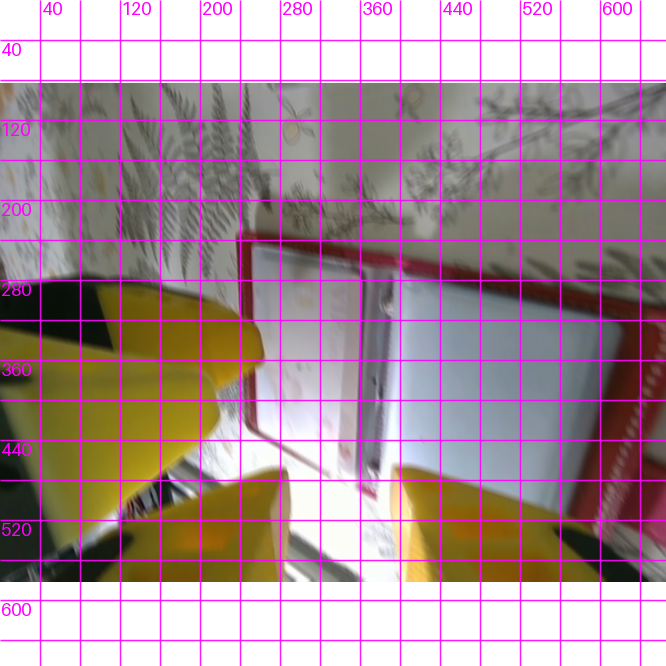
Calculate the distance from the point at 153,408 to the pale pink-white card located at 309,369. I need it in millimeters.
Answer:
88 millimeters.
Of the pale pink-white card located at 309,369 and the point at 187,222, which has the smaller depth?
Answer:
The pale pink-white card located at 309,369.
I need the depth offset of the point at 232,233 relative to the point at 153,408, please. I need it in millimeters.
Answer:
104 millimeters.
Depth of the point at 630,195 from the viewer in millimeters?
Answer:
94 millimeters.
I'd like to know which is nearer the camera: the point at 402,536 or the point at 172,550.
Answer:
The point at 172,550.
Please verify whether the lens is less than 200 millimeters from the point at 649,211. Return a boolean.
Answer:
True
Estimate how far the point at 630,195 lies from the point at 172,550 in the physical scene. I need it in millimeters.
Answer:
119 millimeters.
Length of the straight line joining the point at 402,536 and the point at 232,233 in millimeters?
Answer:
154 millimeters.
